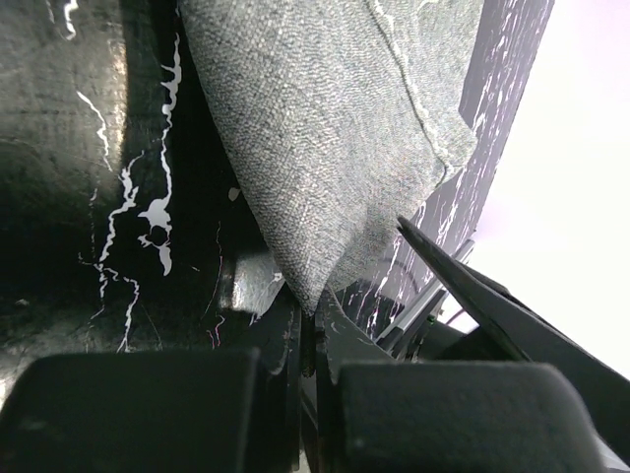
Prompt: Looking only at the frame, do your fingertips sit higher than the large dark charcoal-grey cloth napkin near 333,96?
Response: No.

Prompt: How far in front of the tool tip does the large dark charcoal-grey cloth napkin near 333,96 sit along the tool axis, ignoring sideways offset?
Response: That'd be 4.2 centimeters.

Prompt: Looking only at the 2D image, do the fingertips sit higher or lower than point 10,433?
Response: In the 2D image, the fingertips appear higher than point 10,433.

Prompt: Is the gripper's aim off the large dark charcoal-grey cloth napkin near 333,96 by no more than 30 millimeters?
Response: no

